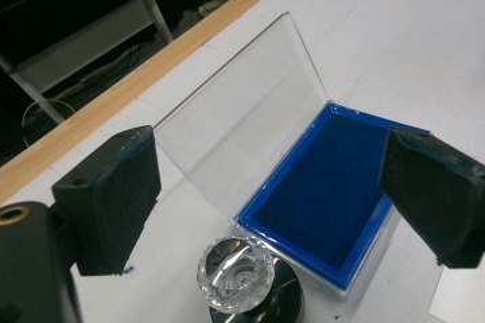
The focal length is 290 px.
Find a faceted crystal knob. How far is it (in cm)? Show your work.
Pixel: (236, 267)
Edge pixels: (197, 275), (274, 275)
Size in the image = 274 - 197 = 77 px
Real size ≈ 3.3 cm
Distance from the camera = focal length * real size / size in the image = 290 * 3.3 / 77 = 12.4 cm
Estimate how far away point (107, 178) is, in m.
0.071
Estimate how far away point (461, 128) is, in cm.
22.8
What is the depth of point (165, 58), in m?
0.439
